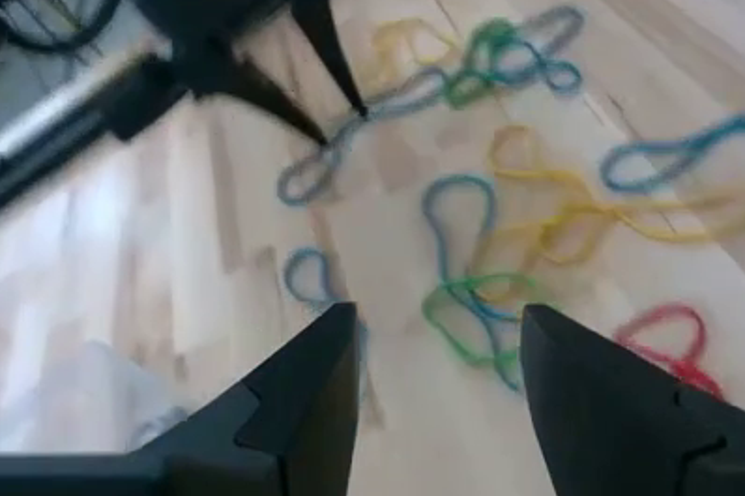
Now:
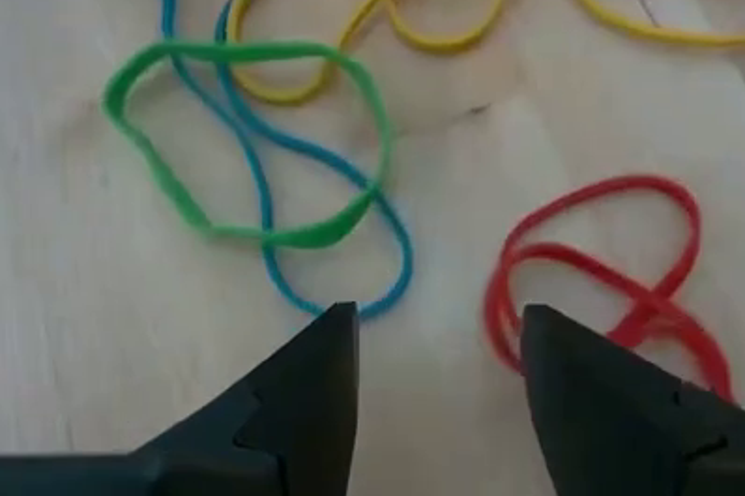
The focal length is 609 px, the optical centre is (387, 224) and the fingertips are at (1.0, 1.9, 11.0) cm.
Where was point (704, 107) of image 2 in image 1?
[704, 267]
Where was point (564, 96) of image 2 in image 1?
[629, 274]
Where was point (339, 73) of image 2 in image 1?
[520, 283]
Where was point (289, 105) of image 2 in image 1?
[499, 301]
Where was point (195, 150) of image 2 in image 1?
[461, 326]
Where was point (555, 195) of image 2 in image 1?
[628, 320]
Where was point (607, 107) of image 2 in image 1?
[652, 275]
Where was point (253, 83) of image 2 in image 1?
[483, 294]
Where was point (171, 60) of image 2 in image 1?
[447, 290]
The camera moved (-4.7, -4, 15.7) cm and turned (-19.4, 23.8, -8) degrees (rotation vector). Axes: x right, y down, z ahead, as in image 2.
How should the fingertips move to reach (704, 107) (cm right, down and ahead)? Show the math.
In image 1: (704, 267)
Lens distortion: small
With the camera's turn undone = (704, 267) rotated by (19.4, -23.8, 8) degrees = (435, 85)
Disparity in x = 435 - 704 = -269 px
Pixels from centre = 435 - 387 = 48 px
Depth = (focal length × move right - pixels from centre × move ahead) / disparity = (609 × (-4.7) - 48 × 15.7) / (-269) = (-2862.3 - 753.6) / (-269) = -3615.9 / (-269) = 13.4 cm
Right of the camera = (x - centre x) × depth / focal length = (704 - 387) × 13.4 / 609 = 7.0 cm
Down from the camera = (y - centre y) × depth / focal length = (107 - 224) × 13.4 / 609 = -2.6 cm
Offset = (right, down, depth) - fingertips = (7.0, -2.6, 13.4) - (1.0, 1.9, 11.0) = (6.0, -4.5, 2.4) cm
Would closing now pinch that exact spot? no
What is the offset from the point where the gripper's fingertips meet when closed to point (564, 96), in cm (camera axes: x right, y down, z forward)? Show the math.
In image 1: (629, 274)
Lens distortion: small
With the camera's turn undone = (629, 274) rotated by (19.4, -23.8, 8) degrees = (371, 80)
Disparity in x = 371 - 564 = -193 px
Pixels from centre = 371 - 387 = -16 px
Depth = (focal length × move right - pixels from centre × move ahead) / disparity = (609 × (-4.7) - (-16) × 15.7) / (-193) = (-2862.3 - (-251.2)) / (-193) = -2611.1 / (-193) = 13.5 cm
Right of the camera = (x - centre x) × depth / focal length = (564 - 387) × 13.5 / 609 = 3.9 cm
Down from the camera = (y - centre y) × depth / focal length = (96 - 224) × 13.5 / 609 = -2.8 cm
Offset = (right, down, depth) - fingertips = (3.9, -2.8, 13.5) - (1.0, 1.9, 11.0) = (2.9, -4.7, 2.5) cm
Would closing now pinch that exact spot? no
